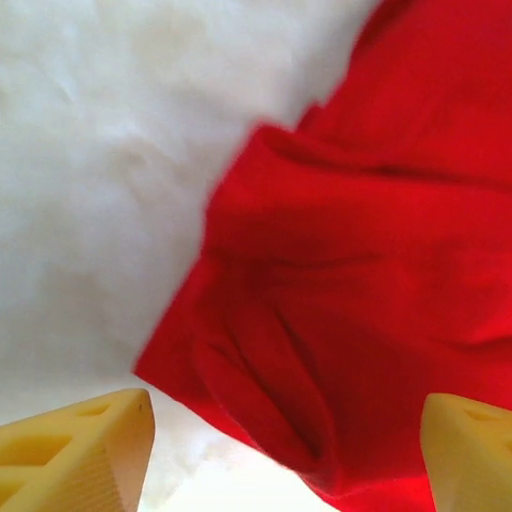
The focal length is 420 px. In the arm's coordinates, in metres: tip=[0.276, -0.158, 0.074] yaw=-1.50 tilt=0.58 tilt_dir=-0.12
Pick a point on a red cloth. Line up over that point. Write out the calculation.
Red cloth: pixel (415, 244)
Spot straight below the gripper: (267, 373)
Gap right in the picture ~ 0.057 m
Gap up in the picture ~ 0.048 m
Picture right, in the arm's axes = (cos(yaw), sin(yaw)) = (cos(-1.50), sin(-1.50)) = (0.071, -0.997)
Picture up, in the arm's axes = (-sin(yaw), cos(yaw)) = (0.997, 0.071)
Move = gap right * picture right + gap up * picture up = 0.057 * (0.071, -0.997) + 0.048 * (0.997, 0.071) = (0.052, -0.053) m
Goal = tip + move = (0.276, -0.158) + (0.052, -0.053) = (0.328, -0.211) m
Length of the move = sqrt(0.052**2 + (-0.053)**2) = 0.074 m
Lined up to begin with (within 0.02 m)? 0.074 >= 0.02, so no
